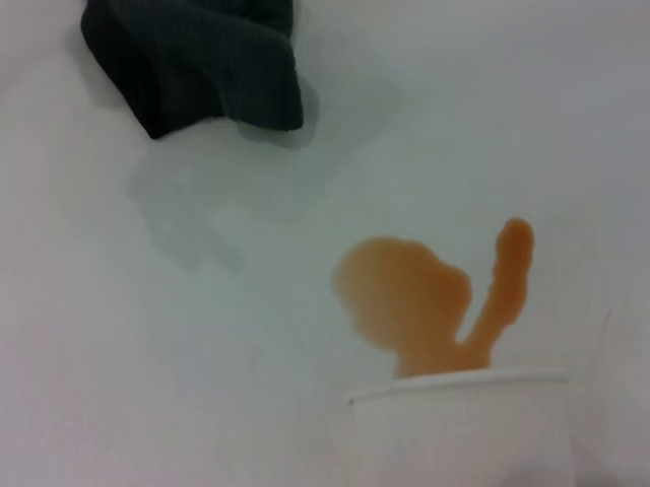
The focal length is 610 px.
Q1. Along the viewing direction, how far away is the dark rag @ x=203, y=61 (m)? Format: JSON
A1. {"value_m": 0.271}

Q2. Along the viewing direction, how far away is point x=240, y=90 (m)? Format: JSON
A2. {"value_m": 0.266}

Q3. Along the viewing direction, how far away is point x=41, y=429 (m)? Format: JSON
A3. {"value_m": 0.227}

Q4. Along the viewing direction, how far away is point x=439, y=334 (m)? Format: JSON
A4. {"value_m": 0.239}

